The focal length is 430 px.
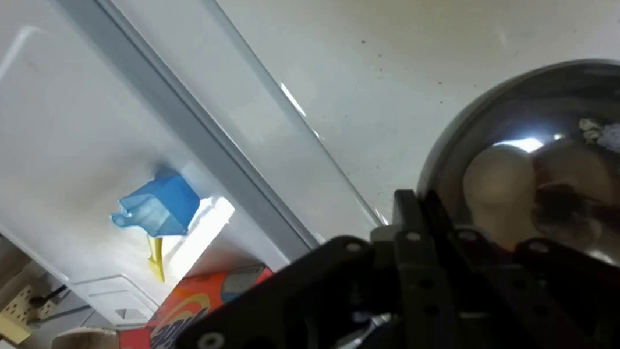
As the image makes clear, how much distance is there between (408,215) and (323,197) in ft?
0.871

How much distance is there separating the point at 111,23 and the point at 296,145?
0.216 meters

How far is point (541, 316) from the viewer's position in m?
0.084

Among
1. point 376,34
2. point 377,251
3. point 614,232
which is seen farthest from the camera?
point 376,34

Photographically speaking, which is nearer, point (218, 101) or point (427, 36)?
point (427, 36)

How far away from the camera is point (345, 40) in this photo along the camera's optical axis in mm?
288

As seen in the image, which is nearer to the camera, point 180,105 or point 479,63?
point 479,63

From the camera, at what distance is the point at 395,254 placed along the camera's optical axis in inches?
4.55

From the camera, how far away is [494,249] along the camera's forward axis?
11.8 centimetres

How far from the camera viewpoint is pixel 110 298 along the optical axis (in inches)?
37.55

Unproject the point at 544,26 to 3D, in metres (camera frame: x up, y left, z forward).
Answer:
(0.081, -0.129, 0.227)

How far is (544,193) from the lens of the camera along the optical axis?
0.185m

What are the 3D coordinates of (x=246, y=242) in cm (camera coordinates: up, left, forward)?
(-8.3, 7.7, 53.1)

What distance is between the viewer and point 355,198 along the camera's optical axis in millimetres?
388

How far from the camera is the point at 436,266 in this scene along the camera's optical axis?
4.04 inches

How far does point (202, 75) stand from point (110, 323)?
3.120 ft

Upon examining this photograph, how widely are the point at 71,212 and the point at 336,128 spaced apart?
572 millimetres

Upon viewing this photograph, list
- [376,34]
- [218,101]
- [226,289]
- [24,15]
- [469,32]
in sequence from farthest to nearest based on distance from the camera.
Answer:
[226,289] > [24,15] > [218,101] > [376,34] > [469,32]

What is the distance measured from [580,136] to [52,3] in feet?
1.429

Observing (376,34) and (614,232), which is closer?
(614,232)

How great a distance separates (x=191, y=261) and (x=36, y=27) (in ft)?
1.170

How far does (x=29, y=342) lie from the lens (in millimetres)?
1111

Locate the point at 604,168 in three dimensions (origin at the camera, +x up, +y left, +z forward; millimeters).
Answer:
(2, -124, 172)
